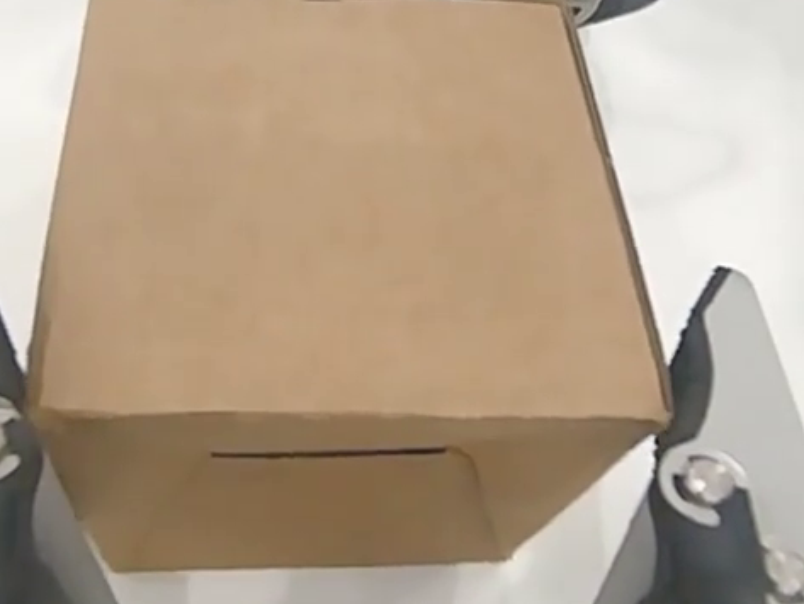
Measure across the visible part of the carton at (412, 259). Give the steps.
Physical size ≈ 7.9 cm
Endpoints: (44, 255), (637, 262)
Apparent size = √((637 − 44)² + (262 − 255)²) = 593 px
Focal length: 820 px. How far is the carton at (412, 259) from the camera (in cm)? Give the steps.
Depth = focal length × physical size ÷ apparent size = 820 × 7.9 ÷ 593 = 10.9 cm
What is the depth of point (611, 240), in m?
0.113
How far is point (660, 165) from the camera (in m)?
0.239
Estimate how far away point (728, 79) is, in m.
0.265
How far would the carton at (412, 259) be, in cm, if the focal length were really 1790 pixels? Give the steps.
Depth = focal length × physical size ÷ apparent size = 1790 × 7.9 ÷ 593 = 23.8 cm
